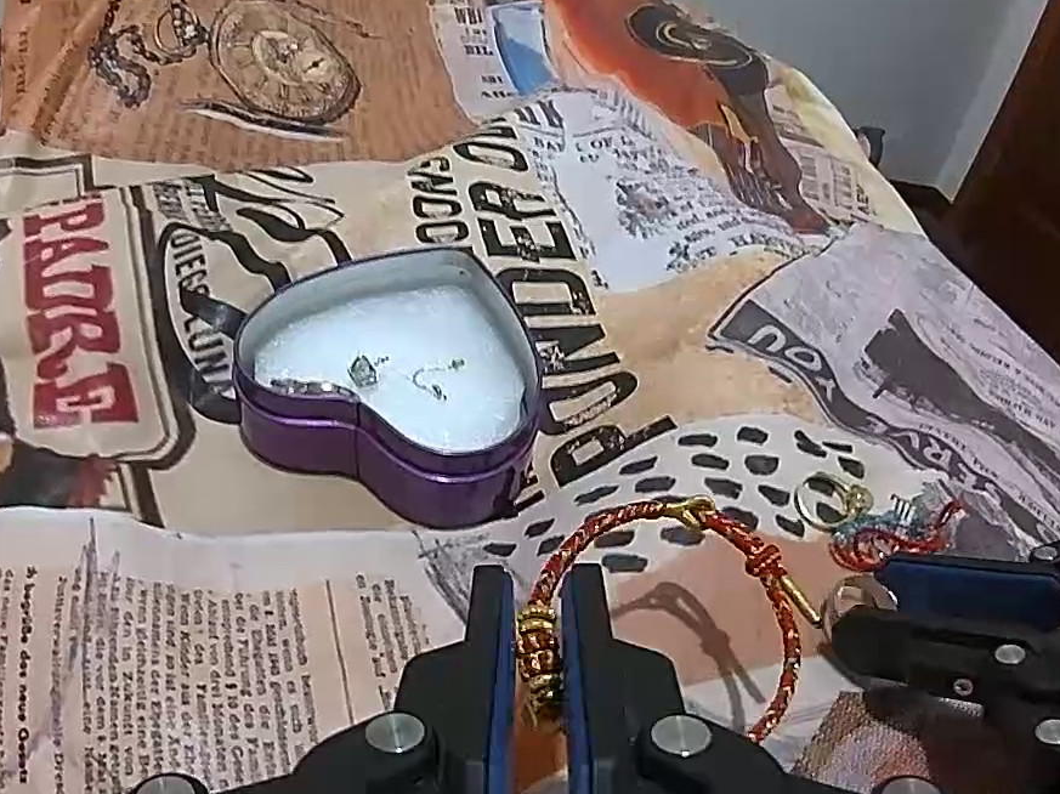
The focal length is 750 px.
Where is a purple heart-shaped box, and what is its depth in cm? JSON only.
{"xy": [395, 372], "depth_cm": 23.9}
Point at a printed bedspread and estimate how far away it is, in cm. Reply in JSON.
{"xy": [30, 580], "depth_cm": 16.7}
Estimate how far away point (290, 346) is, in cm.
23.8
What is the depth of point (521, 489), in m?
0.245
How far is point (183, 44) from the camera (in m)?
0.452
